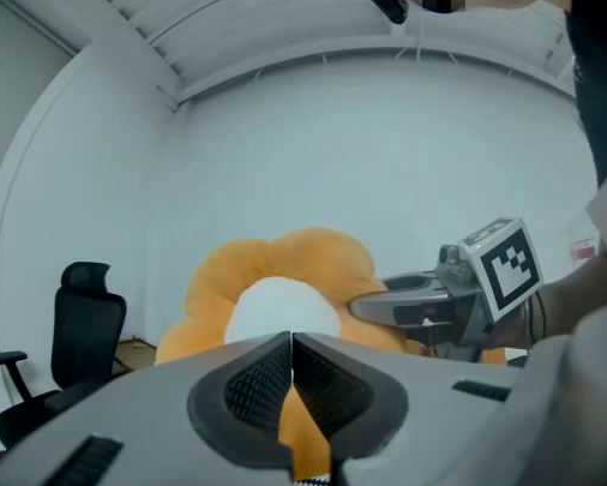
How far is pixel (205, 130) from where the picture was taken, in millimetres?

Approximately 1152 millimetres

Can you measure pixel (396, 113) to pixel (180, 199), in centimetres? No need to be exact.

Approximately 144 centimetres

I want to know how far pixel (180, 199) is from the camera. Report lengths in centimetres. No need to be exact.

Approximately 104 centimetres

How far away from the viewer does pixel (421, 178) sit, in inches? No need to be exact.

Approximately 30 inches

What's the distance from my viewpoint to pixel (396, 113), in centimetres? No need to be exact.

Approximately 86 centimetres

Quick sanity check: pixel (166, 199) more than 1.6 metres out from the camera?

No

